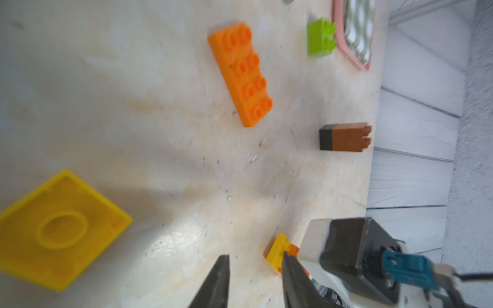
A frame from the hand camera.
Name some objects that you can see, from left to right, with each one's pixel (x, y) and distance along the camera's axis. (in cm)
1. orange toy brick: [237, 60], 12.1 cm
2. yellow plastic block: [281, 244], 18.6 cm
3. green toy brick: [321, 42], 19.9 cm
4. brown toy brick: [348, 137], 23.6 cm
5. pink tray: [355, 62], 33.1 cm

